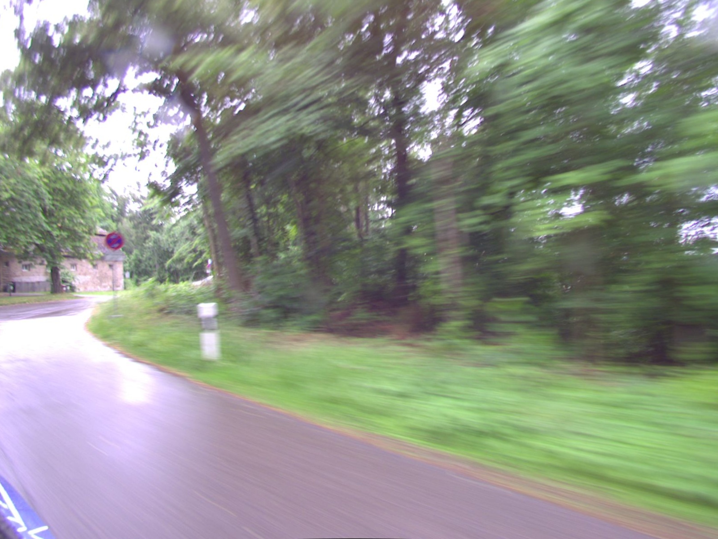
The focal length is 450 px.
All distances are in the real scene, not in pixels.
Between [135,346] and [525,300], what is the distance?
38.4ft

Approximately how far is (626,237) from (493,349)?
3.92m

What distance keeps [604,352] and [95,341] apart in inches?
486

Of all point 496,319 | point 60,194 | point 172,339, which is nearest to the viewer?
point 172,339

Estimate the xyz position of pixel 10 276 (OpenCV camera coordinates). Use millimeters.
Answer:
(-34724, 624, 44461)

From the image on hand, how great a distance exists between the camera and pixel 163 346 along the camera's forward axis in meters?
10.0

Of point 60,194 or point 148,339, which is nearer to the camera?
point 148,339

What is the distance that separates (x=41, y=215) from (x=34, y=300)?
27.4 ft

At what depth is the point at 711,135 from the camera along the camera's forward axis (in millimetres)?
5701

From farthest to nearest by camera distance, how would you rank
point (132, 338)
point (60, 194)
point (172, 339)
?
point (60, 194)
point (132, 338)
point (172, 339)

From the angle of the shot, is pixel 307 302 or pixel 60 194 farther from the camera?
pixel 60 194

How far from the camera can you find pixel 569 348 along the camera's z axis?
1043 centimetres

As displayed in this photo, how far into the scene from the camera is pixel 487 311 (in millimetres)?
9261

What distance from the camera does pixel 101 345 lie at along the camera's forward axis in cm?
1148

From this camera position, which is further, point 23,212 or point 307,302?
point 23,212

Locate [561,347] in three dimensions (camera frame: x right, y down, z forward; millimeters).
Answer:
(4015, 1497, 8880)

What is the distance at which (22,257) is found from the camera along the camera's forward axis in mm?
38125

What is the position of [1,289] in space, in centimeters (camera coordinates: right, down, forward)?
(-3471, 192, 4337)

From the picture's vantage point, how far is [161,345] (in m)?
9.72

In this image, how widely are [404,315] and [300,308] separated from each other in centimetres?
307

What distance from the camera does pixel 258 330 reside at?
1178 centimetres

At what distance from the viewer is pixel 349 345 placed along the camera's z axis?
10675mm

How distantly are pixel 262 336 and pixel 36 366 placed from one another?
470cm
